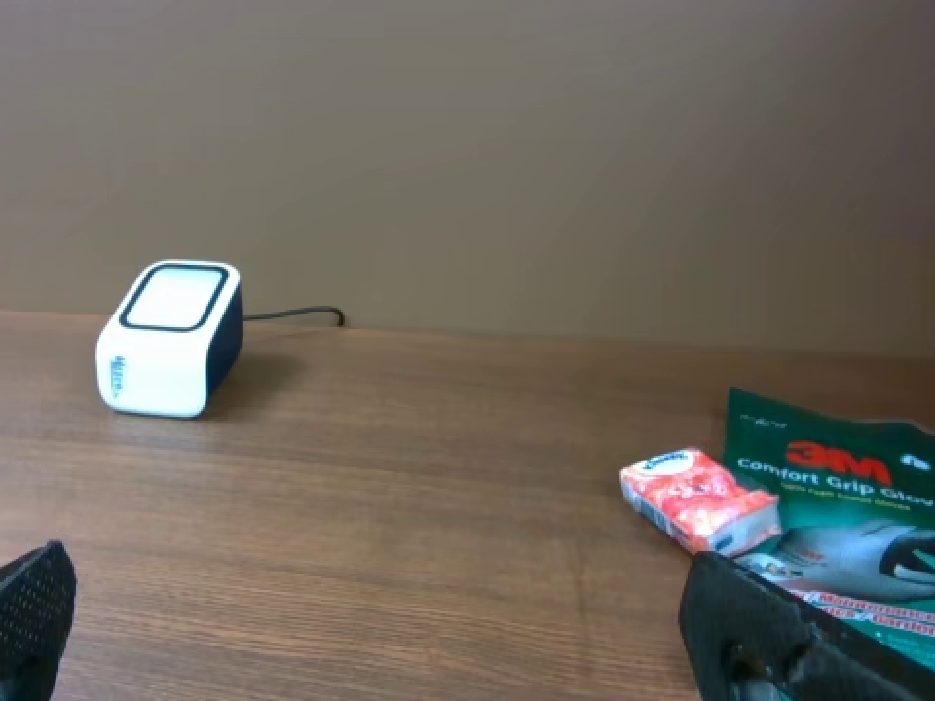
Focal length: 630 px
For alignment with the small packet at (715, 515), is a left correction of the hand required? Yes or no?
No.

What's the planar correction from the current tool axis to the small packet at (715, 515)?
Right by 7.1 inches, down by 6.0 inches.

